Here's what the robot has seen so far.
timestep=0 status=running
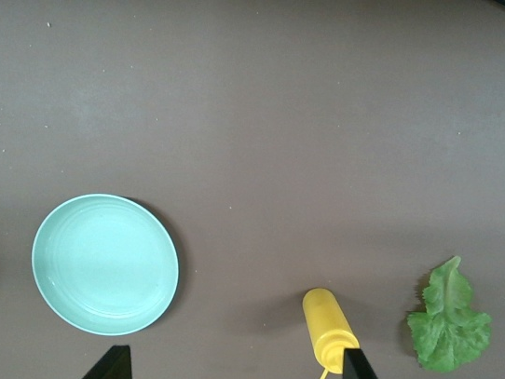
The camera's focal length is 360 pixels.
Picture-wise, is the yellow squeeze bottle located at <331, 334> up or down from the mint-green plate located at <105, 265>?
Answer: Down
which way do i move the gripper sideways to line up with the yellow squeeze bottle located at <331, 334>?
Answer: Right
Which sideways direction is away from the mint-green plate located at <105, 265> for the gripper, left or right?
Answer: Right
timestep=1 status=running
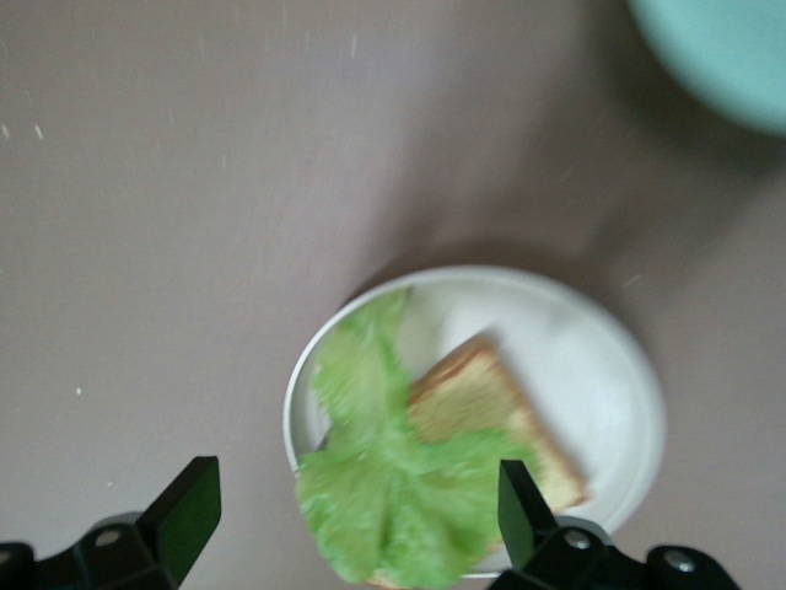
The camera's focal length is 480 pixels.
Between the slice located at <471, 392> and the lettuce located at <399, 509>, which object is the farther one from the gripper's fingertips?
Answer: The slice
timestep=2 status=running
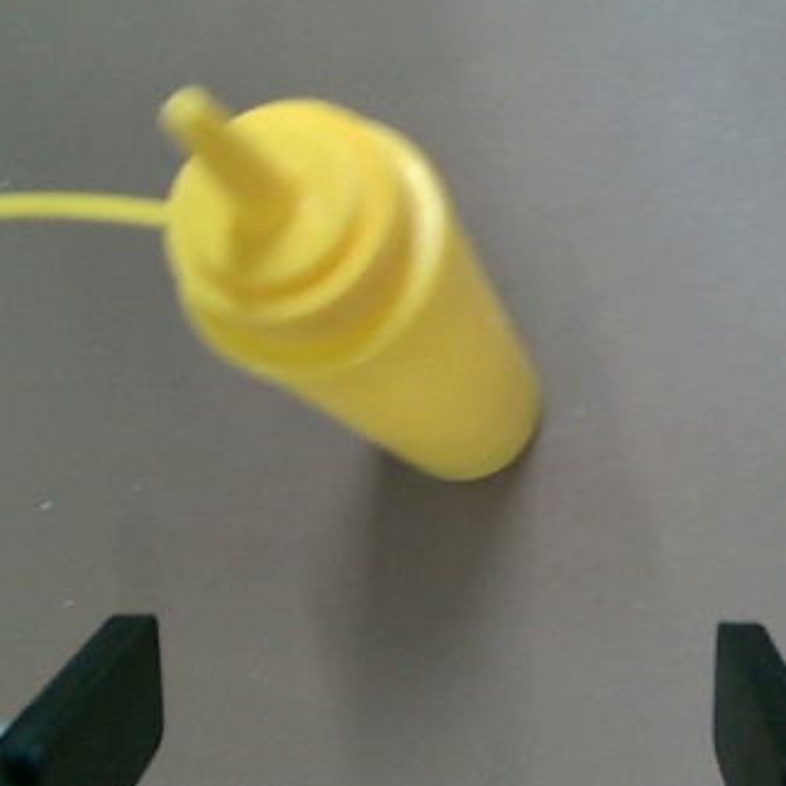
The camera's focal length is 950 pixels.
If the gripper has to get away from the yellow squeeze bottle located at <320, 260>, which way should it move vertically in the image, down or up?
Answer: Down
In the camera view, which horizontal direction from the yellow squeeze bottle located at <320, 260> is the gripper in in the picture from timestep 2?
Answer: Right
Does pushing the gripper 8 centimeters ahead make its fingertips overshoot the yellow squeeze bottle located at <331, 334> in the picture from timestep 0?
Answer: No
